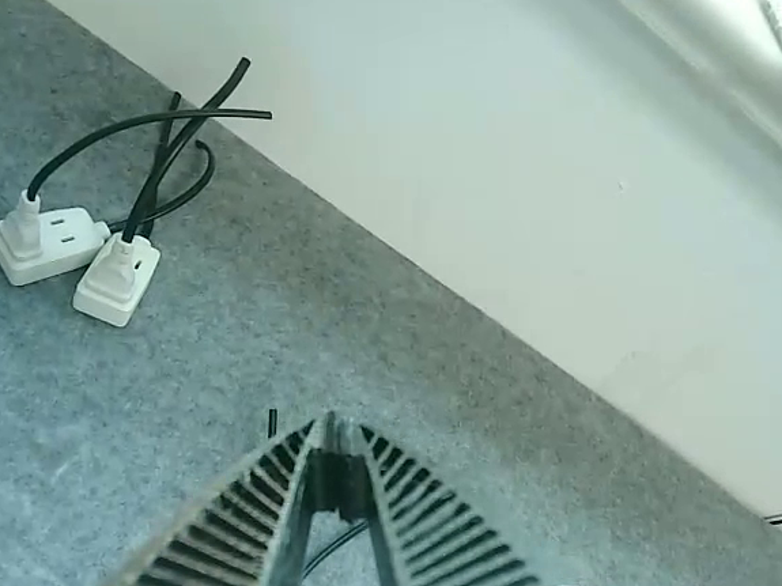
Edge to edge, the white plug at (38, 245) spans 0.051 m.
